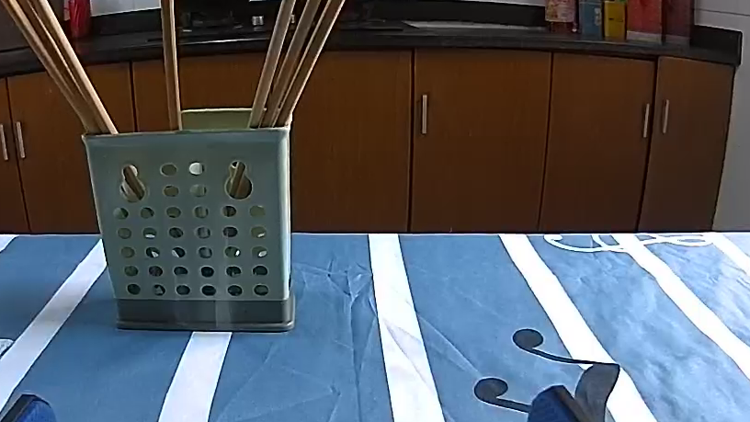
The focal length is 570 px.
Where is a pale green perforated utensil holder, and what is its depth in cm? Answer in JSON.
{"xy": [200, 247], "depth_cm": 37.3}
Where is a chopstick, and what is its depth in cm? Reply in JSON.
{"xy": [287, 11], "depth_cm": 28.5}
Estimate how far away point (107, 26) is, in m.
1.903
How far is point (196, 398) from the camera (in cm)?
32.3
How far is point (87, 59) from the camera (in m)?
1.428
